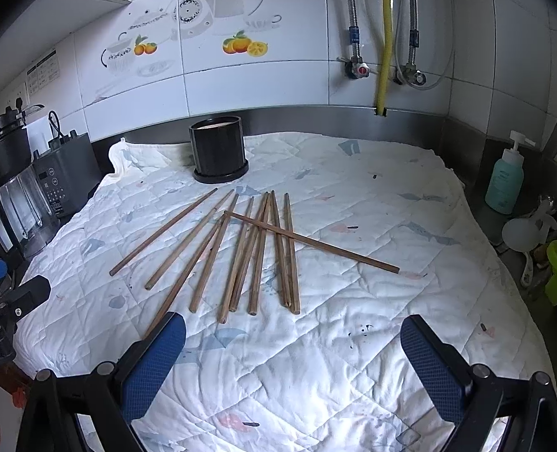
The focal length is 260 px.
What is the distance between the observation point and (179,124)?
0.538m

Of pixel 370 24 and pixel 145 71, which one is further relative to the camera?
pixel 145 71

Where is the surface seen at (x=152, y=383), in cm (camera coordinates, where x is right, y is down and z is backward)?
(-4.6, 5.5, -7.1)

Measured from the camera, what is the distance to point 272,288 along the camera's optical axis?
0.255 metres

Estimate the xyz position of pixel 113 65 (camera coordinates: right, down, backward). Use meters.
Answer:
(-0.419, -0.409, -0.454)

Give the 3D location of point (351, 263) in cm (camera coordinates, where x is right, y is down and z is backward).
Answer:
(8.1, 4.1, -27.6)

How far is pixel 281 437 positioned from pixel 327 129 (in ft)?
1.838

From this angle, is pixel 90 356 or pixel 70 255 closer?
pixel 90 356

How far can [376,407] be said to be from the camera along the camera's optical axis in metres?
0.157

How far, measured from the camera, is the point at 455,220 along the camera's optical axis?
33.1 cm

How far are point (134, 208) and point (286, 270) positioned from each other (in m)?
0.328

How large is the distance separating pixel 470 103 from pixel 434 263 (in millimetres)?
445

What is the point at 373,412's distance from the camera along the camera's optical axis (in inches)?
6.11

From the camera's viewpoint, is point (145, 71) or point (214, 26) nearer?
point (214, 26)

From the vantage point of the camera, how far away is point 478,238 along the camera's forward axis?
294 mm

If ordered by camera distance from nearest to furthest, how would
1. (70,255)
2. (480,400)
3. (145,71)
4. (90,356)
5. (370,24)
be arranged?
(480,400) < (90,356) < (70,255) < (370,24) < (145,71)

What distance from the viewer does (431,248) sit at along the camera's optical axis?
0.283 meters

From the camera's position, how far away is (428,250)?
0.924 ft

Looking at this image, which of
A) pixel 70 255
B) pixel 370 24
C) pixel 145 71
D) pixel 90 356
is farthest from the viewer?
pixel 145 71

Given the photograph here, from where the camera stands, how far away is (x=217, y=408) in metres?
0.164

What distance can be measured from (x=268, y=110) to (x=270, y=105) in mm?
27

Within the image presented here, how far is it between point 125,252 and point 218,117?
33.1 centimetres

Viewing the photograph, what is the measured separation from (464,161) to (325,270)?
18.23 inches
